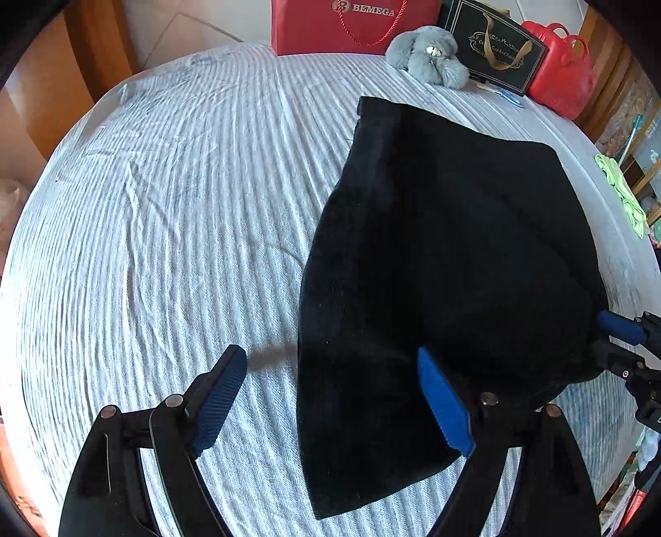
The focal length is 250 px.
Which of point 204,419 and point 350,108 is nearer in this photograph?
point 204,419

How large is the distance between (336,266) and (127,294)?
136mm

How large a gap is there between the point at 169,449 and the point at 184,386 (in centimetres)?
7.6

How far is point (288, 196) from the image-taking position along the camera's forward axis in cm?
16.2

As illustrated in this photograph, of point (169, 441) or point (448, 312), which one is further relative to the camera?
point (448, 312)

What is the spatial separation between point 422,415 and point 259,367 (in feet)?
0.270

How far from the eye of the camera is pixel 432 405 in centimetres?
8.8

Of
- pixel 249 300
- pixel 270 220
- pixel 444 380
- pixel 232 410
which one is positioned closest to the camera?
pixel 444 380

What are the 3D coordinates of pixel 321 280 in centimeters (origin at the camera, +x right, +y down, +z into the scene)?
(-0.3, 0.0, 12.0)

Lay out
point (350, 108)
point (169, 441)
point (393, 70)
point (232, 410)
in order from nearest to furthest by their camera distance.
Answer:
point (169, 441), point (232, 410), point (350, 108), point (393, 70)

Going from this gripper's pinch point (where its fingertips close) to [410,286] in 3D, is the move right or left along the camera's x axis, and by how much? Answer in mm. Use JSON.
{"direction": "right", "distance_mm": 42}

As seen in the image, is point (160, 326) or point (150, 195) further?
point (150, 195)

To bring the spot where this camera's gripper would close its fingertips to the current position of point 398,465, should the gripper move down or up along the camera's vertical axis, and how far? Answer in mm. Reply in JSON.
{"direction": "down", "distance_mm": 49}

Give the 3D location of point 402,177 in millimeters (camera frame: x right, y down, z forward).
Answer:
(46, -64, 143)

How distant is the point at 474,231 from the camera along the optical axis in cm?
13.3

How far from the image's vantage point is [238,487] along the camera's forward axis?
0.309 feet

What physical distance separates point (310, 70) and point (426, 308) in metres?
0.329

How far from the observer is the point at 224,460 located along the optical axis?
0.327 feet

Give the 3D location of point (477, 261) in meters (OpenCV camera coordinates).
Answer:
(0.085, -0.011, 0.127)

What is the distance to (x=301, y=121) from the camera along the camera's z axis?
0.649ft

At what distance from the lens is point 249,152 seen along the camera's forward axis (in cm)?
17.8

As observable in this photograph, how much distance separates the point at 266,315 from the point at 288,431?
61 millimetres

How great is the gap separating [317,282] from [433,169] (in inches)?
4.29

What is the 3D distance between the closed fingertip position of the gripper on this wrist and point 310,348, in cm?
2.0

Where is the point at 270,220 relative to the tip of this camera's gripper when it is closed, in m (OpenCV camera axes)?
(-0.036, -0.072, 0.023)

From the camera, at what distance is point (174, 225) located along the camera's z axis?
0.491 ft

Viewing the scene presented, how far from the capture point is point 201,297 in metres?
0.132
